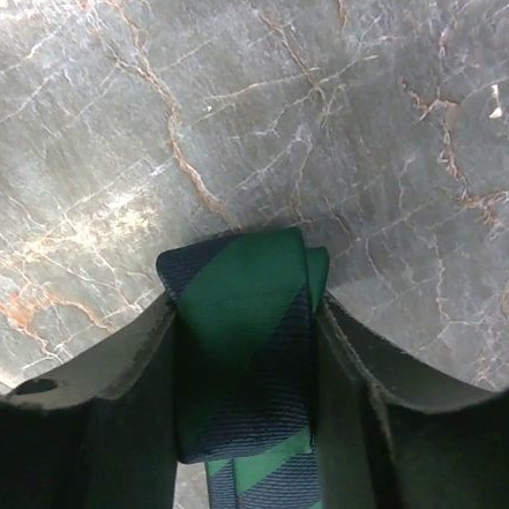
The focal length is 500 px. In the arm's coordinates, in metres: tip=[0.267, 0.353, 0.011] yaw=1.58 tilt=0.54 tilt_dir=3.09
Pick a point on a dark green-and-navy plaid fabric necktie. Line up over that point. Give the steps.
Dark green-and-navy plaid fabric necktie: pixel (245, 281)
Going straight down, the gripper lands at: (246, 289)
Offset right in the image ≈ -0.001 m
Offset up in the image ≈ 0.014 m
Image right, in the arm's axes = (cos(yaw), sin(yaw)) = (cos(1.58), sin(1.58)) = (-0.009, 1.000)
Image up, in the arm's axes = (-sin(yaw), cos(yaw)) = (-1.000, -0.009)
Move = offset right * image right + offset up * image up = -0.001 * (-0.009, 1.000) + 0.014 * (-1.000, -0.009) = (-0.014, -0.001) m
Goal = tip + move = (0.267, 0.353) + (-0.014, -0.001) = (0.253, 0.352) m
Distance to move = sqrt((-0.014)^2 + (-0.001)^2) = 0.014 m
Lined up already (within 0.02 m)? 0.014 < 0.02, so yes
